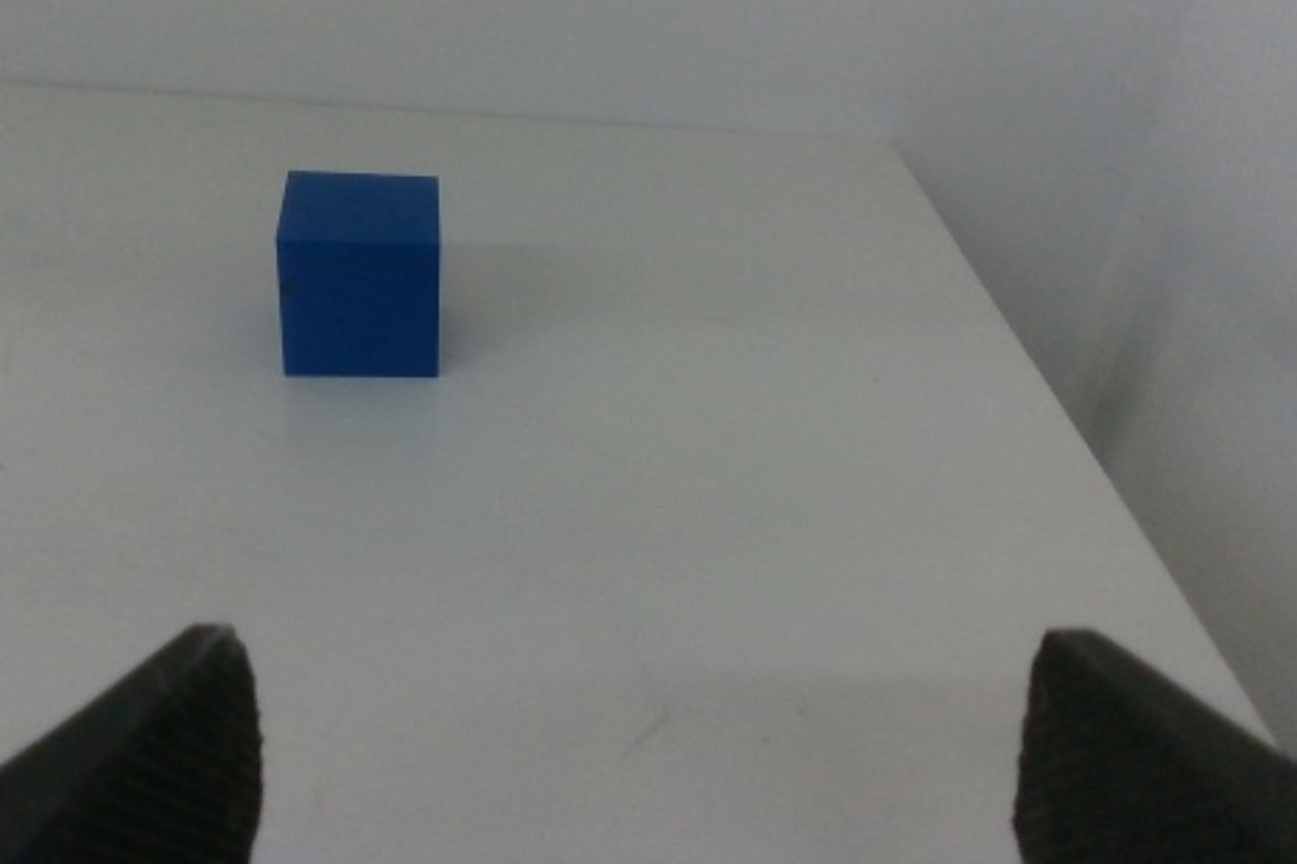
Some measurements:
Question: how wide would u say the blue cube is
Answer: 50 millimetres or so.

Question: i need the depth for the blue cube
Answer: Close to 419 millimetres.

